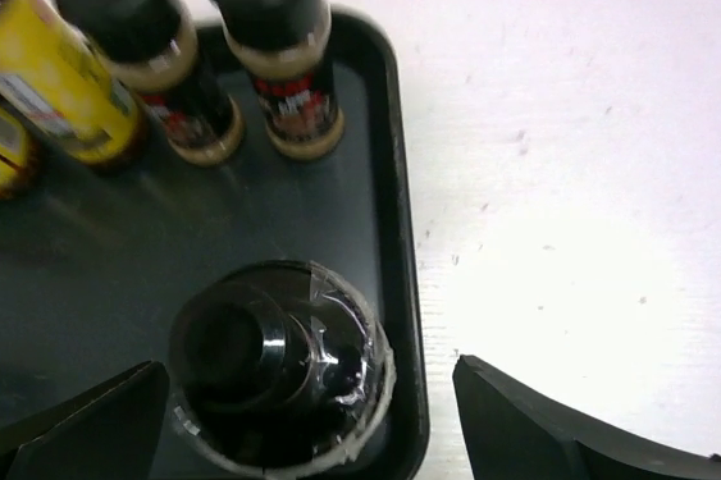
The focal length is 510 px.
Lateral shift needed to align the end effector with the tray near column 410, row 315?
right: 4.2 centimeters

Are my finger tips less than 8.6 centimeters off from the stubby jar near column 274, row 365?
yes

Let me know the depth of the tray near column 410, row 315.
about 22.0 centimeters

